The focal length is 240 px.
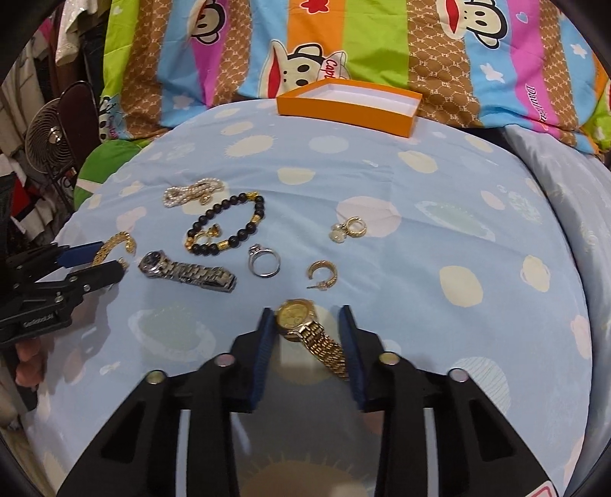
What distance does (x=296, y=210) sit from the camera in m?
0.180

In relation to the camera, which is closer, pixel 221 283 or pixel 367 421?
pixel 367 421

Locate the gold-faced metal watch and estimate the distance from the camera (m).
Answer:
[301,325], 0.117 m

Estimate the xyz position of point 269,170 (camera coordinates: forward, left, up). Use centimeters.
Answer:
(22.0, 3.7, 8.6)

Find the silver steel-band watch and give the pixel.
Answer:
(183, 269)

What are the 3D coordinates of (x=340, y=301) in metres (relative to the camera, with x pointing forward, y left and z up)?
(0.131, -0.019, -0.025)

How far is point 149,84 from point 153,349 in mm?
714

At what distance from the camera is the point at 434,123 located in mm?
304

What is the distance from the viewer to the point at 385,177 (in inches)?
7.93

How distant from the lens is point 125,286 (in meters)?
0.149

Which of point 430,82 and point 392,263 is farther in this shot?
point 430,82

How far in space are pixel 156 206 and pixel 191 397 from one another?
0.217 m

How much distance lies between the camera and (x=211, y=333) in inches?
4.87

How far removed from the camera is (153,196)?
223mm

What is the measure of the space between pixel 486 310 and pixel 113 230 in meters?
0.344

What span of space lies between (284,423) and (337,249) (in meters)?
0.109

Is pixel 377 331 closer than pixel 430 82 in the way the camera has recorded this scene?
Yes

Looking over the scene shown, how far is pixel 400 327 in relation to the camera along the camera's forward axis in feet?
0.386

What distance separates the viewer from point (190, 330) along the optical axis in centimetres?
12.5
